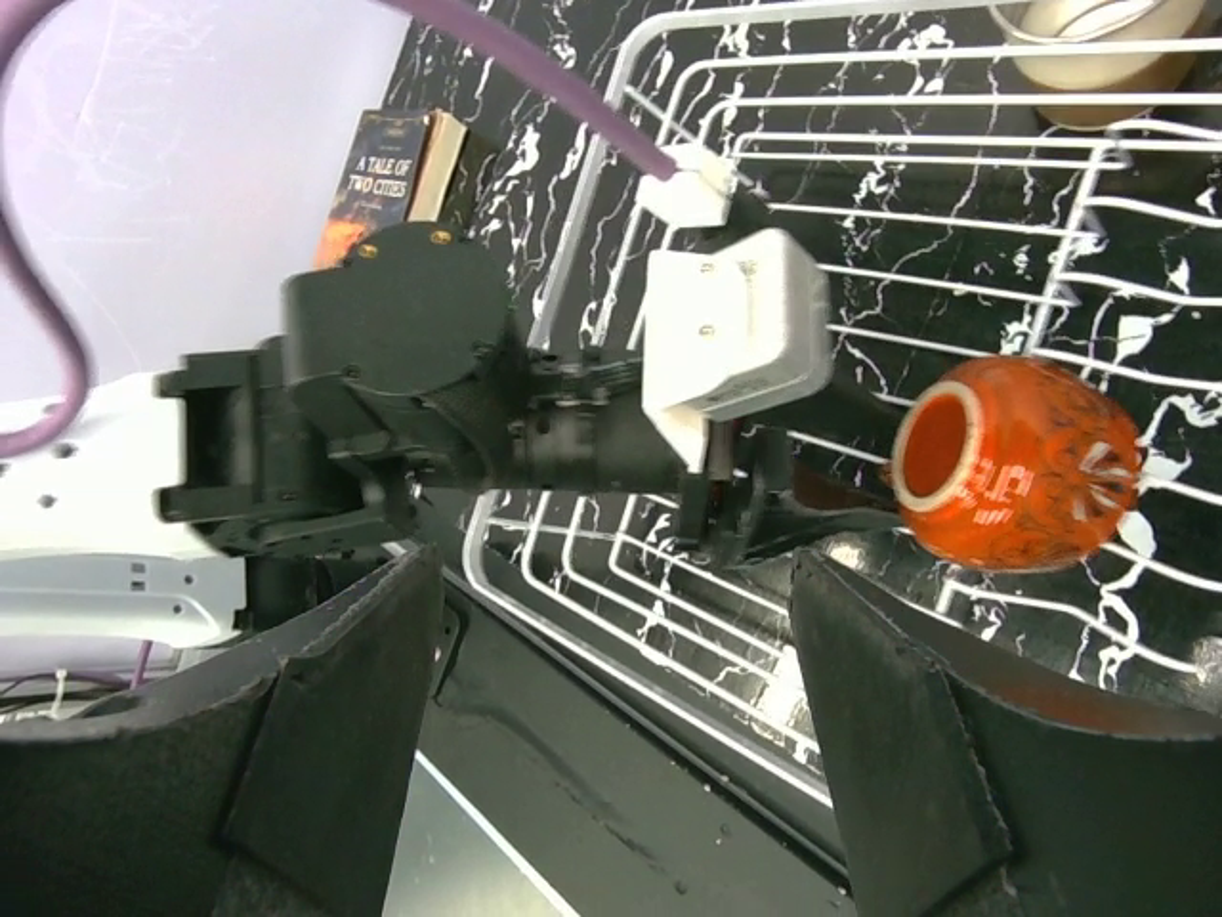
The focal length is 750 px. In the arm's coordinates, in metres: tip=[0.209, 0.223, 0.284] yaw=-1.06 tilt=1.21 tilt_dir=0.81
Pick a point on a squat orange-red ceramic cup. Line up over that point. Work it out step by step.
Squat orange-red ceramic cup: pixel (1016, 463)
Going straight down, the gripper lands at: (956, 610)
Gap right in the image ≈ 0.049 m
Gap up in the image ≈ 0.046 m
Image right, in the arm's axes = (cos(yaw), sin(yaw)) = (cos(-1.06), sin(-1.06)) = (0.489, -0.872)
Image up, in the arm's axes = (-sin(yaw), cos(yaw)) = (0.872, 0.489)
Move = gap right × image right + gap up × image up = 0.049 × (0.489, -0.872) + 0.046 × (0.872, 0.489) = (0.064, -0.020) m
New position = tip + move = (0.209, 0.223) + (0.064, -0.020) = (0.273, 0.203) m
Distance to move = √(0.064² + (-0.020)²) = 0.067 m
Lined up to begin with (within 0.02 m)? 0.067 ≥ 0.02, so no
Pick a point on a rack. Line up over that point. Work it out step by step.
Rack: pixel (927, 109)
Going straight down, the gripper lands at: (956, 610)
Gap right in the image ≈ 0.016 m (measured in the arm's xy plane; from this camera angle, the point appears left of the landing spot)
Gap up in the image ≈ 0.264 m
Image right, in the arm's axes = (cos(yaw), sin(yaw)) = (cos(-1.06), sin(-1.06)) = (0.489, -0.872)
Image up, in the arm's axes = (-sin(yaw), cos(yaw)) = (0.872, 0.489)
Move = gap right × image right + gap up × image up = 0.016 × (0.489, -0.872) + 0.264 × (0.872, 0.489) = (0.238, 0.115) m
New position = tip + move = (0.209, 0.223) + (0.238, 0.115) = (0.447, 0.338) m
Distance to move = √(0.238² + 0.115²) = 0.264 m
Lined up to begin with (within 0.02 m)? 0.264 ≥ 0.02, so no
